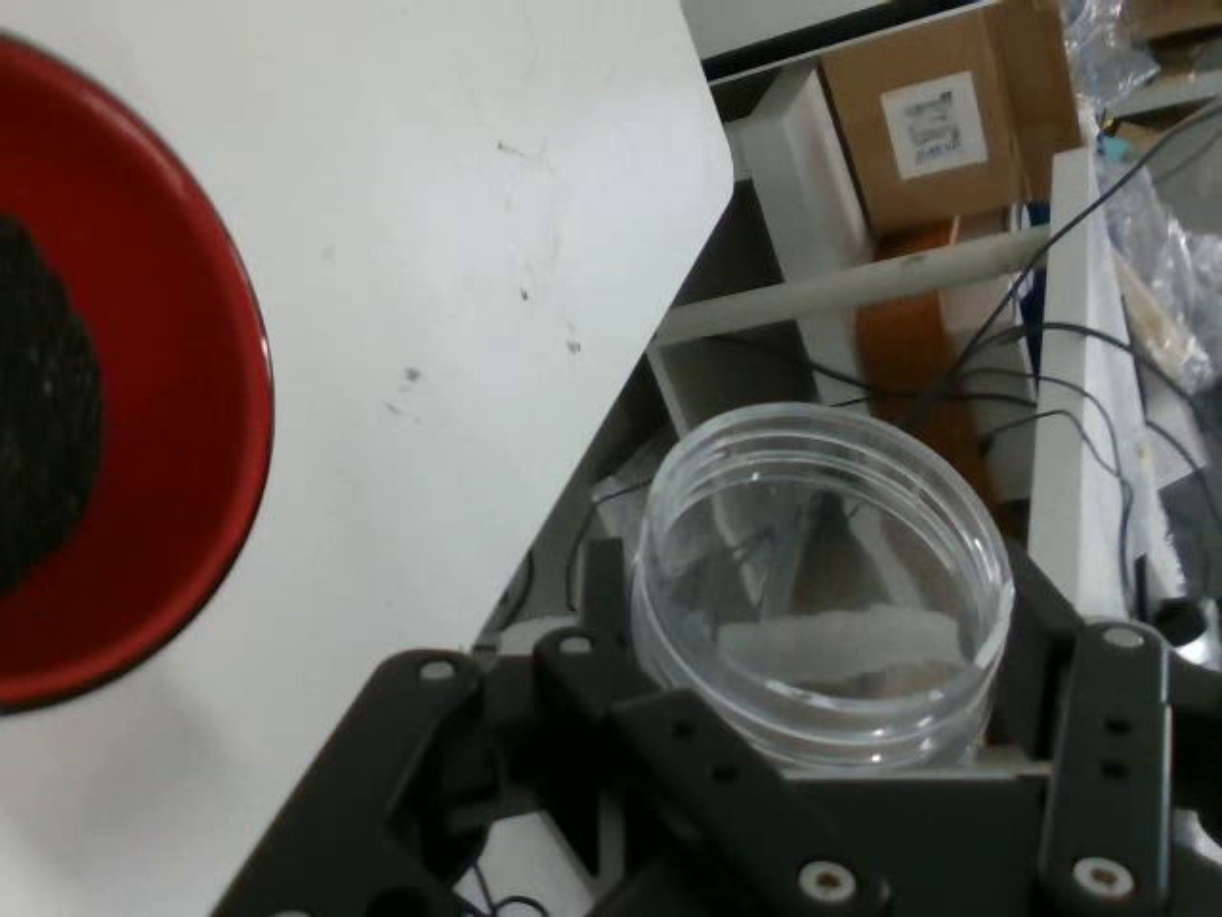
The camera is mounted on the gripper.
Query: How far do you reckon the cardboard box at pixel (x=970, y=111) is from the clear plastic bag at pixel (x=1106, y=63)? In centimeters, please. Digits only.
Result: 21.6
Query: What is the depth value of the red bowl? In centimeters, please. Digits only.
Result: 31.4
